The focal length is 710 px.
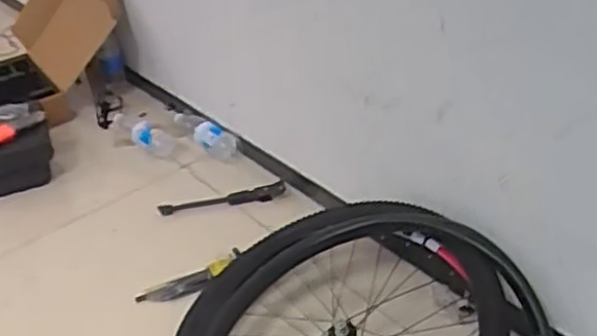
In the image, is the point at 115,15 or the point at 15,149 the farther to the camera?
the point at 115,15

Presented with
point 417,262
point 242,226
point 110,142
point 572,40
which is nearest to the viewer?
point 572,40

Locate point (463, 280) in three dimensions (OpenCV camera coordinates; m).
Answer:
(0.262, 0.178, 1.120)

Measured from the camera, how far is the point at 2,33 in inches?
97.29

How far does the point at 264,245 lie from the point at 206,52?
1.831 feet

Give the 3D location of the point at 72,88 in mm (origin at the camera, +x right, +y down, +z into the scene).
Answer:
(-641, -225, 2014)

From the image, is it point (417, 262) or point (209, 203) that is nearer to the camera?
point (417, 262)

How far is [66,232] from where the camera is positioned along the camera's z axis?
5.081 ft

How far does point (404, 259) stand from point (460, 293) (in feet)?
0.358

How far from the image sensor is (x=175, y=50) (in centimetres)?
174.0

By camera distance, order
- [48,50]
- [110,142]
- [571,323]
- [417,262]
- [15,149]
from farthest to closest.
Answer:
[48,50]
[110,142]
[15,149]
[417,262]
[571,323]

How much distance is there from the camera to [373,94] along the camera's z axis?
4.017 ft

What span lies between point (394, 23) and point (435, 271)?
401mm

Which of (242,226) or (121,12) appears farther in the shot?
(121,12)

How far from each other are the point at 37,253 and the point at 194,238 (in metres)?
0.348

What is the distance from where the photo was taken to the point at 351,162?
1.380 meters

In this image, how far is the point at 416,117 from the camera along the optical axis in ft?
3.828

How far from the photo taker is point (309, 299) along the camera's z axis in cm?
123.8

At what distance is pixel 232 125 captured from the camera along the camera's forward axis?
1.662 meters

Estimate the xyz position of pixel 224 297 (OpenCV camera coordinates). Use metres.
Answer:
(-0.126, 0.222, 1.216)

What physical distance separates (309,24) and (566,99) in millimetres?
541

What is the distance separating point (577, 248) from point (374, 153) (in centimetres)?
42.6

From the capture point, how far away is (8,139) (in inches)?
64.31
